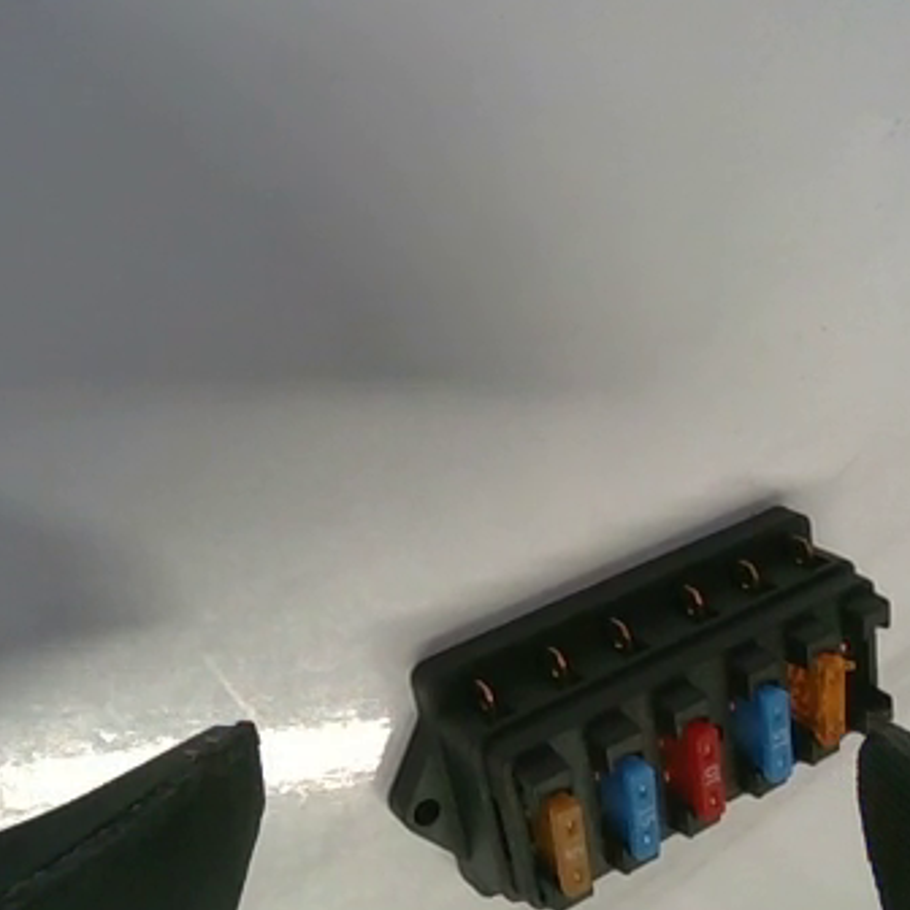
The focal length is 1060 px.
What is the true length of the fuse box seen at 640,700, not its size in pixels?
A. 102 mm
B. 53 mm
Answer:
A
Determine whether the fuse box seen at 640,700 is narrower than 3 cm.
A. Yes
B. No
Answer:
B
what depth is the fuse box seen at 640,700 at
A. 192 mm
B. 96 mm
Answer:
A
